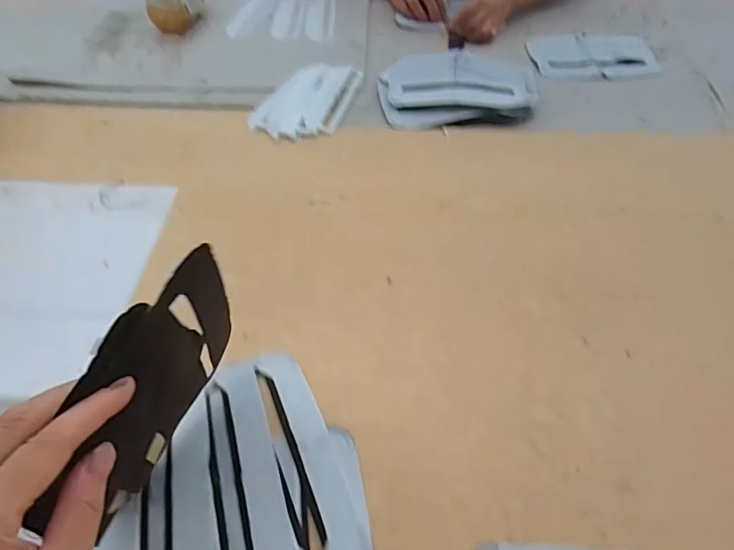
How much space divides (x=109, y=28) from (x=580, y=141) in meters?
0.79

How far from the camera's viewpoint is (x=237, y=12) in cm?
89.3

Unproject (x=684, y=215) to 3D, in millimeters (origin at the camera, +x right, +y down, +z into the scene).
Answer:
(364, -68, 577)

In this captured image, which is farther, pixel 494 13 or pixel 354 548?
pixel 494 13

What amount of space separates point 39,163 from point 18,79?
0.22 m

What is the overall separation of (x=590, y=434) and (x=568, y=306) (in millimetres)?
133

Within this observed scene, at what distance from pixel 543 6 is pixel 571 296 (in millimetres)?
640

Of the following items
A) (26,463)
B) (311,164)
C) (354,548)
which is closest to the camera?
(26,463)

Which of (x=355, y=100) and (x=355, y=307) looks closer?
(x=355, y=307)

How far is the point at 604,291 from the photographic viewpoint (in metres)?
0.51

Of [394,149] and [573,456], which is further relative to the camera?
[394,149]

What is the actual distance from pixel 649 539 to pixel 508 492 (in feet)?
0.32

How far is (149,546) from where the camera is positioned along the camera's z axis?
344mm

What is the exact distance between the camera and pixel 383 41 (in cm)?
83.5

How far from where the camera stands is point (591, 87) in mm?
759

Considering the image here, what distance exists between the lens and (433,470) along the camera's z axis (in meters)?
0.39

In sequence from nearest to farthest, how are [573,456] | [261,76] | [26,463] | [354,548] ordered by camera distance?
[26,463], [354,548], [573,456], [261,76]

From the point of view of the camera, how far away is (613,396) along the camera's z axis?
436 millimetres

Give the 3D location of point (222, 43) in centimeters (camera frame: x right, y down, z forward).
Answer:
(-24.1, -38.7, 83.8)

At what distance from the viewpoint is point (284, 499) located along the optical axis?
1.222 ft

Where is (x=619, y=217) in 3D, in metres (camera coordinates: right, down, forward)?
(0.289, -0.066, 0.577)

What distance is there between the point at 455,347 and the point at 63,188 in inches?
19.89

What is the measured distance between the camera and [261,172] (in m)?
0.63
